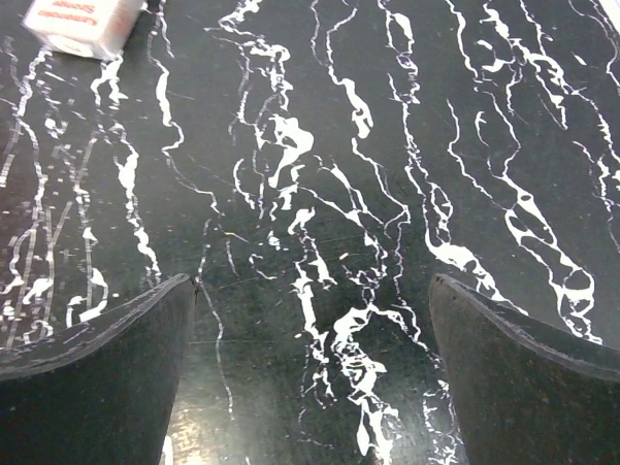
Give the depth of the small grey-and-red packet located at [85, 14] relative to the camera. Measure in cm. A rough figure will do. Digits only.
32
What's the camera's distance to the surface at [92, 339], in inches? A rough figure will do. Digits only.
3
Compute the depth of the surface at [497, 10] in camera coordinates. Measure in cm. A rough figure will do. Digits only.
32
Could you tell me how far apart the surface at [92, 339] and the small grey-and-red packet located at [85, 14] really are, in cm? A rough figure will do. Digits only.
32
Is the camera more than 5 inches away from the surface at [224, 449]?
Yes
